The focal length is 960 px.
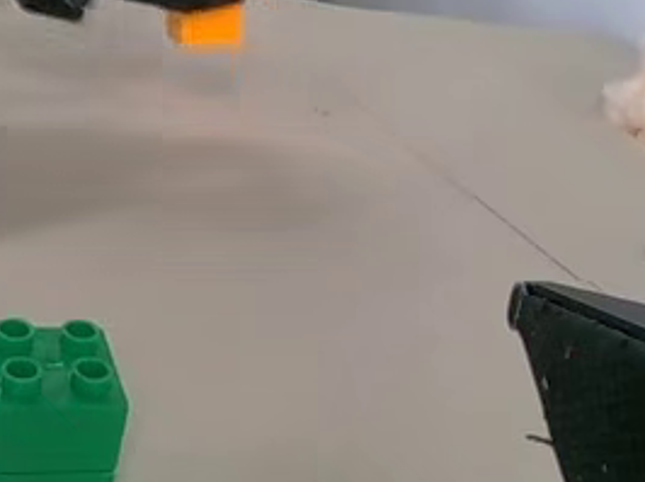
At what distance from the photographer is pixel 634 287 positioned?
0.442m

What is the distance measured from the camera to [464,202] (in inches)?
18.90

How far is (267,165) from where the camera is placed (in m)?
0.453

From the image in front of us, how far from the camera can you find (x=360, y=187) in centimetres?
46.0

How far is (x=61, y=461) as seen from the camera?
0.209 m

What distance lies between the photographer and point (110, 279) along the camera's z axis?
0.324 m

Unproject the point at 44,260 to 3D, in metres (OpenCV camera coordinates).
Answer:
(-0.096, 0.007, 0.323)

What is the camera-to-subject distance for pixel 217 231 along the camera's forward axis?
14.90 inches

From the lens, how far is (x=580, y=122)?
66.7 cm

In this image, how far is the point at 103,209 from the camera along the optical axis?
36.7 centimetres
